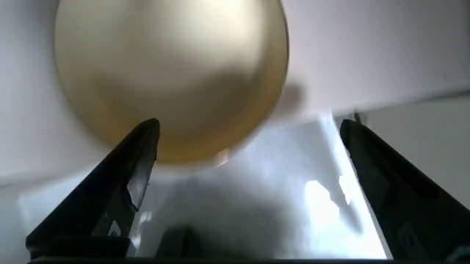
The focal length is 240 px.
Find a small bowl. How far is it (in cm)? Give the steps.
Pixel: (169, 66)
Edges: (60, 82), (284, 82)
Span in the image = 284 - 60 = 224 px
True span: about 15.8 cm
Depth = focal length * true span / span in the image = 240 * 15.8 / 224 = 16.9 cm
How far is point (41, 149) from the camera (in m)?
0.196
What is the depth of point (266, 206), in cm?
58.9
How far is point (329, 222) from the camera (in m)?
0.576
